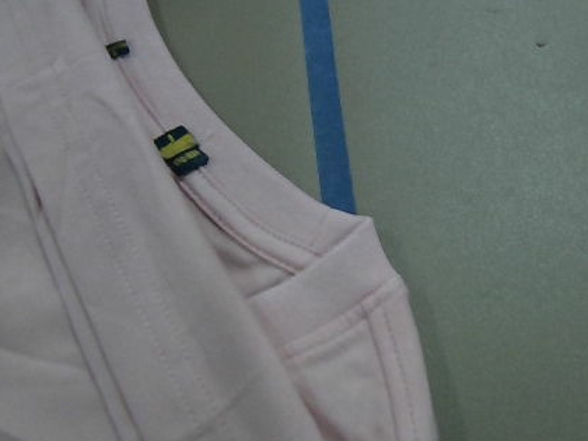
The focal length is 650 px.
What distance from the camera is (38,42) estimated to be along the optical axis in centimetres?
23.8

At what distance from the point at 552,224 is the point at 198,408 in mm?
112

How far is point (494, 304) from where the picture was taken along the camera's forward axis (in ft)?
0.581

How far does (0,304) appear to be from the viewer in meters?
0.196

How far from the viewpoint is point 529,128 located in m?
0.200

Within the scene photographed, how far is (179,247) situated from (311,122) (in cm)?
5.9

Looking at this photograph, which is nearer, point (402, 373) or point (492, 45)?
point (402, 373)

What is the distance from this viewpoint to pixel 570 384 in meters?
0.165

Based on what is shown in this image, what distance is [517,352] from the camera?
0.560 ft

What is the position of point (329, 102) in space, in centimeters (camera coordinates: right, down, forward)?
(1.2, -3.9, 21.3)

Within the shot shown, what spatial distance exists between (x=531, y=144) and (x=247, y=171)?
8.9cm

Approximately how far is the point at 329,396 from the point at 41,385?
3.12 inches

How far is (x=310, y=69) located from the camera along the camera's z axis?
0.220 m

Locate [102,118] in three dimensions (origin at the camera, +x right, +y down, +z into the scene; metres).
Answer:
(-0.061, -0.033, 0.214)

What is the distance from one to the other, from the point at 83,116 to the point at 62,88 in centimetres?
1.6

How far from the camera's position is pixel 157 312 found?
0.607 feet

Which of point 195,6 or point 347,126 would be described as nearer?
point 347,126

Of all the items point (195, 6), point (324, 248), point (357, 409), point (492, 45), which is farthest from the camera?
point (195, 6)

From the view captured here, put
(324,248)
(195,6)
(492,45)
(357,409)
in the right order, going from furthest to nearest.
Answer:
(195,6) > (492,45) > (324,248) > (357,409)

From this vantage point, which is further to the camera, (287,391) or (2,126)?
(2,126)

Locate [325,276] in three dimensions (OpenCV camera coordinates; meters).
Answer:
(0.009, 0.016, 0.185)

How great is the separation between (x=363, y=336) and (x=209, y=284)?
4.5cm

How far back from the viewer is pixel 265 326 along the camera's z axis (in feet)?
0.595
